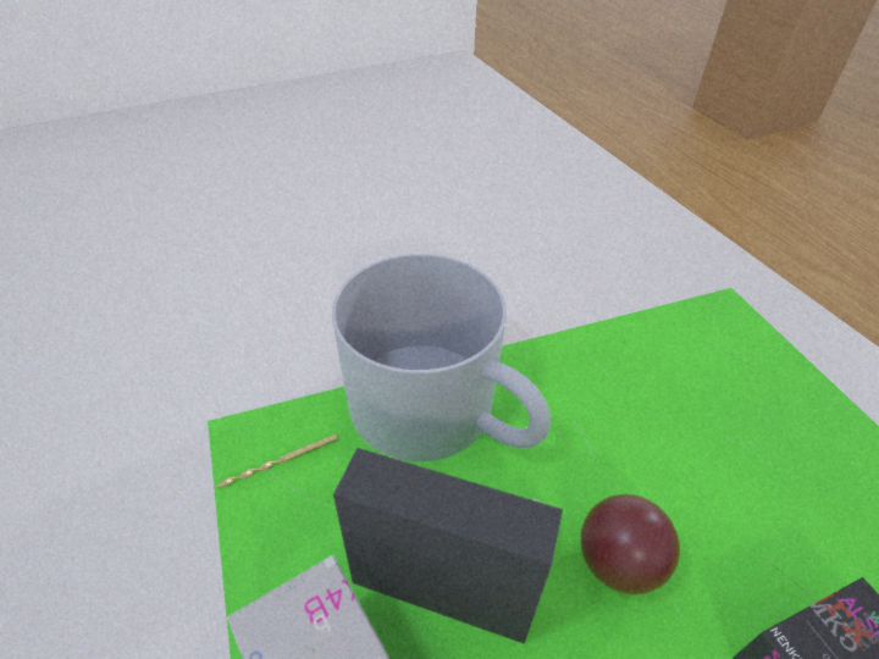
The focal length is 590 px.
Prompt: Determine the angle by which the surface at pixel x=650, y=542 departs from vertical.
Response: 65°

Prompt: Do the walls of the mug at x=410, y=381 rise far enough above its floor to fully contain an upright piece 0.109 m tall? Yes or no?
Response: no

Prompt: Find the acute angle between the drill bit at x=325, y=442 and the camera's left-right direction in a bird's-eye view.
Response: 28°

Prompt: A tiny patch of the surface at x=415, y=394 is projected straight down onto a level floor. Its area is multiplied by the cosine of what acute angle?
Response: 89°

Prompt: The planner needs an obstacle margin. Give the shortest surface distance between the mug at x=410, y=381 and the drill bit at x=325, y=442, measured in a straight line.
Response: 0.011 m

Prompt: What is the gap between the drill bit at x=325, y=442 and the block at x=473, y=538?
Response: 0.061 m

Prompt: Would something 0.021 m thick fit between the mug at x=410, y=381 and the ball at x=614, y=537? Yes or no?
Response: yes

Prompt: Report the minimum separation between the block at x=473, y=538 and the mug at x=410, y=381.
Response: 0.046 m

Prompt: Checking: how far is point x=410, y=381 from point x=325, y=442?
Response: 0.082 m

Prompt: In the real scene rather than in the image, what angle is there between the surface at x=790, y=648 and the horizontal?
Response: 0°

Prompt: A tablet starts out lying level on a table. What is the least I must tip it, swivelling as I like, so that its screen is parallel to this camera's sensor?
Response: 45°

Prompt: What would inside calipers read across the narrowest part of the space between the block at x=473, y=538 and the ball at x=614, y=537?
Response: 0.023 m

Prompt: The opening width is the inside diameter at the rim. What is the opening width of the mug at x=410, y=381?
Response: 0.084 m

